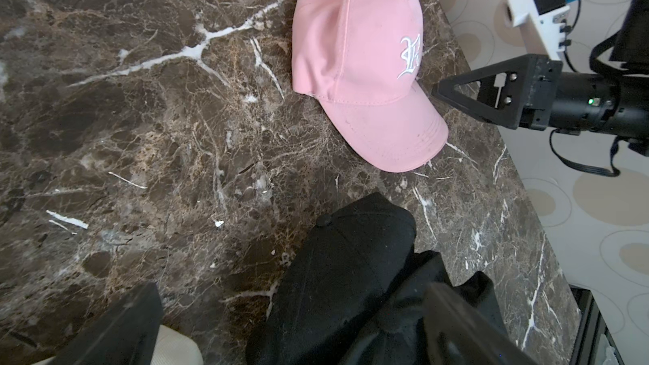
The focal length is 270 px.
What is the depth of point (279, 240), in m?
0.257
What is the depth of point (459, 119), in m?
0.459
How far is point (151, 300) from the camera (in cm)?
9.1
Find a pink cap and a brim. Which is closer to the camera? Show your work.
Pink cap: at (359, 12), depth ≈ 26.4 cm
Brim: at (396, 134), depth ≈ 32.7 cm
Comparison: 26.4 < 32.7
Closer: pink cap
